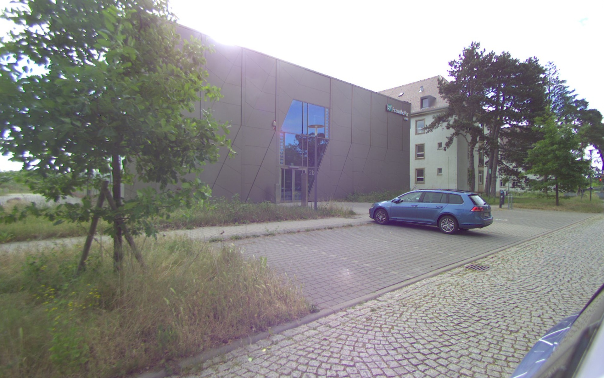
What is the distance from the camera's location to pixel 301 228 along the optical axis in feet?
35.0

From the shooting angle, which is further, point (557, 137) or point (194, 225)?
point (557, 137)

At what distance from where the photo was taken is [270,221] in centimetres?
1212

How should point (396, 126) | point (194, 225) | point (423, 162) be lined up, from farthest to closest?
point (423, 162) → point (396, 126) → point (194, 225)

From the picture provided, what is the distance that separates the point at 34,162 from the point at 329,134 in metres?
22.3

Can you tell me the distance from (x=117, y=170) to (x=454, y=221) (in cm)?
1022

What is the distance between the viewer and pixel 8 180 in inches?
185

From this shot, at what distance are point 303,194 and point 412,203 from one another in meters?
8.55

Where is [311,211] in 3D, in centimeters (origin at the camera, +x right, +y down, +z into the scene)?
(65, 113, 1431)

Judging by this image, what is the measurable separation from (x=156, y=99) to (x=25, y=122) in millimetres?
1322

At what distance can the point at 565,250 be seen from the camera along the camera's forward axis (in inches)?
310

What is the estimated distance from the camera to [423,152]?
4495 cm

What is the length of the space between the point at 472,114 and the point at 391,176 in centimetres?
1512

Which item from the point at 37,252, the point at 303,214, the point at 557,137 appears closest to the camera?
the point at 37,252

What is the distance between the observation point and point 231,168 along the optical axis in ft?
64.5

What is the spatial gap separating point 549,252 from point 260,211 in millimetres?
8991

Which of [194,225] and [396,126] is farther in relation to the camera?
[396,126]

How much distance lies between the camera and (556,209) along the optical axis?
22886mm

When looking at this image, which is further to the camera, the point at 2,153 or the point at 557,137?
the point at 557,137

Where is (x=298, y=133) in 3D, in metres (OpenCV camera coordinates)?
(0.04, -3.70, 23.30)

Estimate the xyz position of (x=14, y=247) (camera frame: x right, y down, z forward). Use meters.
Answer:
(-6.35, 1.33, 7.00)

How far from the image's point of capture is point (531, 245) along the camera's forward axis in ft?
28.7

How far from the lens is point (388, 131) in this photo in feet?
101
